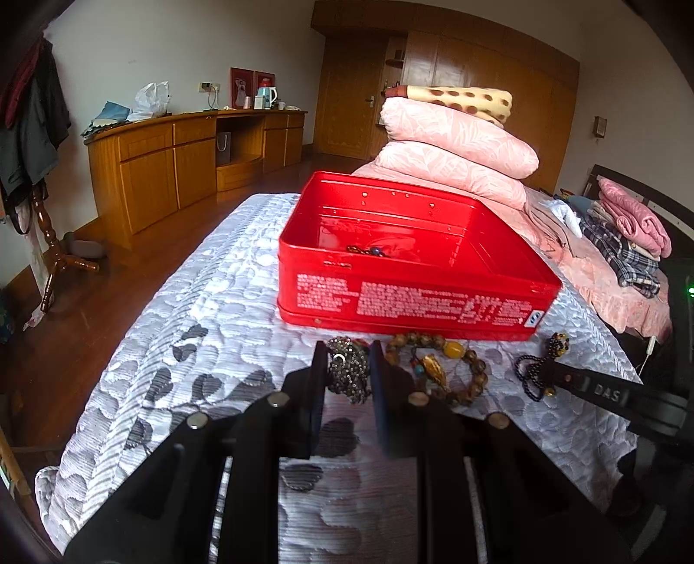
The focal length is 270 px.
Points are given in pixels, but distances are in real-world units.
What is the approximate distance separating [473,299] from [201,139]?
180.4 cm

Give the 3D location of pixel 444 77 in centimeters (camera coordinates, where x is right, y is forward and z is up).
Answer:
(119.6, 240.3, 257.7)

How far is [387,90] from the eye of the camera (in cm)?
87.9

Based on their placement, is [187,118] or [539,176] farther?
[539,176]

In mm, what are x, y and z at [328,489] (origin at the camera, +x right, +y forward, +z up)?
(-10, 106, -104)

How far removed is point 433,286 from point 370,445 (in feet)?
0.365

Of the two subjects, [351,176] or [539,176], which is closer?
[351,176]

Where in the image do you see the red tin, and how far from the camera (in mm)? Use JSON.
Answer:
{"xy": [407, 277], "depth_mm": 174}

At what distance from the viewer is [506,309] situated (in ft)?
0.628

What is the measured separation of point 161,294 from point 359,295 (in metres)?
0.185

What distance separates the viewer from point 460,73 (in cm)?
230.0

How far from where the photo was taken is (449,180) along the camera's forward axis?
91.6 cm

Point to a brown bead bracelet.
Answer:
[438, 368]

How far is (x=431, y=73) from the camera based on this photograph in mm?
2408

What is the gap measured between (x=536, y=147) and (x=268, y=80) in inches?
133.51

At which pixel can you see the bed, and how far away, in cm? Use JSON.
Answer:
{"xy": [207, 304], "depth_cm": 20.4}

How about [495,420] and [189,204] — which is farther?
[189,204]

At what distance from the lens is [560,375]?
0.146 m

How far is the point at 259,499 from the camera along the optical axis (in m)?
0.038

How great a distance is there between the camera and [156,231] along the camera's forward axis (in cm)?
125.0
